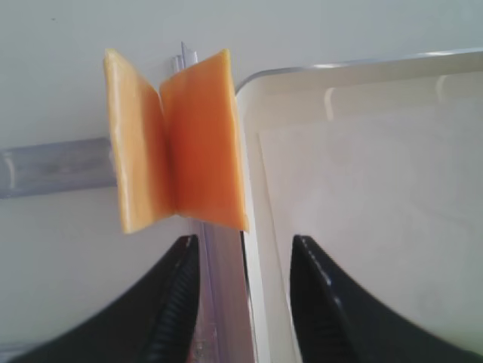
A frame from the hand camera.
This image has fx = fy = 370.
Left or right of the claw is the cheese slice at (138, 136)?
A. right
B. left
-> B
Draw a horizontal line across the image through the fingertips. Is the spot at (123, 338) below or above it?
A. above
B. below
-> B
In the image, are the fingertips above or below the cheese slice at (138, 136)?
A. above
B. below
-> B
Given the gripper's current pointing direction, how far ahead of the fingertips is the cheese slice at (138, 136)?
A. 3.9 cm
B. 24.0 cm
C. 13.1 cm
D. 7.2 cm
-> D
